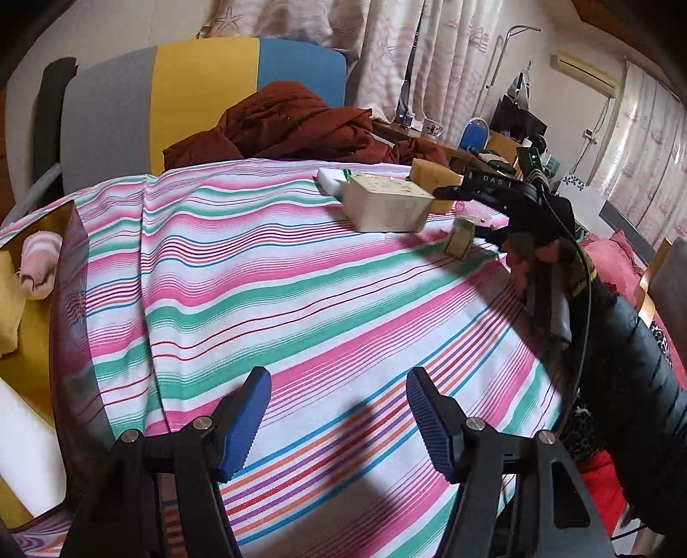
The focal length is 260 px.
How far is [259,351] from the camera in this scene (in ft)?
0.485

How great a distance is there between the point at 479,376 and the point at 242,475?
166 mm

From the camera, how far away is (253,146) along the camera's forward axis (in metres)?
0.408

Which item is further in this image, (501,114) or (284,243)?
(501,114)

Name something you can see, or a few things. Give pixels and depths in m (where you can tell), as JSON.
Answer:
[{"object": "yellow sponge", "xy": [431, 174], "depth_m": 0.337}, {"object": "worktop", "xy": [300, 274], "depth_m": 0.206}, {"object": "cream box", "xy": [386, 204], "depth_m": 0.266}, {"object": "pink rolled cloth", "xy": [36, 266]}, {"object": "gold-lined box", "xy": [30, 343]}]

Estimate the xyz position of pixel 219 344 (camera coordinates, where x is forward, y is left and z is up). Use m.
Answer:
(0.143, 0.070, -0.026)

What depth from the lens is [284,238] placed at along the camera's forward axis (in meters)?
0.234

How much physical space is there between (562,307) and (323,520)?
0.805ft

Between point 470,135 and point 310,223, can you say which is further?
point 470,135

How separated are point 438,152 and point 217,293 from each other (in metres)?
0.681

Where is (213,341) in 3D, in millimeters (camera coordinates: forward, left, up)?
(144, 74, -25)

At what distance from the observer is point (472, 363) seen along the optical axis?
17.6 centimetres

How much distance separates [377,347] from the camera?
16.9 cm

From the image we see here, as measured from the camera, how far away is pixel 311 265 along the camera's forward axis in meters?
0.218

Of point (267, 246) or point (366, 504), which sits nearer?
point (366, 504)

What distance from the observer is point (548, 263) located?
0.645ft

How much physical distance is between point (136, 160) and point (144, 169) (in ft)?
0.158

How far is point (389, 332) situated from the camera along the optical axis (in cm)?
18.1
